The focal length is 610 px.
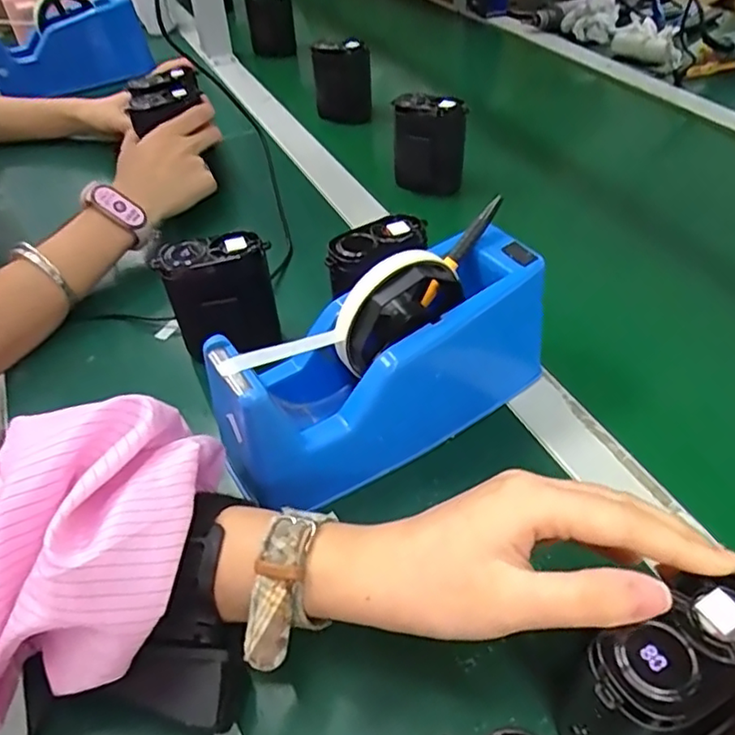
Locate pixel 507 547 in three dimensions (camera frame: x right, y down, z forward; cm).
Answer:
(5.2, 6.7, 22.9)

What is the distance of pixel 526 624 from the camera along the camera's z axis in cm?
22.1

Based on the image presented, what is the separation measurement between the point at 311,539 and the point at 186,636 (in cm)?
6.9

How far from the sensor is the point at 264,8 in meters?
0.939

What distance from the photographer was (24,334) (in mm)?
434

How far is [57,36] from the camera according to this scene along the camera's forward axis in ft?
2.786

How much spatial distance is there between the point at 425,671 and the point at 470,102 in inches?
46.10

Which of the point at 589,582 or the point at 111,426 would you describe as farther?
the point at 111,426

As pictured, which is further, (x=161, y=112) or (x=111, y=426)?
(x=161, y=112)

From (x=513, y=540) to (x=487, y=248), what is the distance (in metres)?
0.194

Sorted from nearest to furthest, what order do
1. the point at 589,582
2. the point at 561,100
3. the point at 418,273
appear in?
the point at 589,582 → the point at 418,273 → the point at 561,100

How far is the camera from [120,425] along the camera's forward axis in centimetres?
27.8

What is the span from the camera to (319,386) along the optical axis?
14.75 inches

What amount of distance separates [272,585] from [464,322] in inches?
6.63

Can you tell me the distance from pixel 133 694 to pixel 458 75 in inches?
47.45

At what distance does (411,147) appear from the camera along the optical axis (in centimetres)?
59.0

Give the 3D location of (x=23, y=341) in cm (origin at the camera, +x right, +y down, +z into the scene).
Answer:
(-24.3, -1.8, 43.6)

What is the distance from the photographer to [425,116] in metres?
0.556

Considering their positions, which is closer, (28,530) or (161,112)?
(28,530)

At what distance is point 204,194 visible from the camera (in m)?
0.586

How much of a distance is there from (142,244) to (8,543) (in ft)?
1.077

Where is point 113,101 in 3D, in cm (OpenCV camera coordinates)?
(-27.1, -28.5, 66.0)

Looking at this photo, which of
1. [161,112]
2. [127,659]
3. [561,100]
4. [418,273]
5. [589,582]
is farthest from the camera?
[561,100]
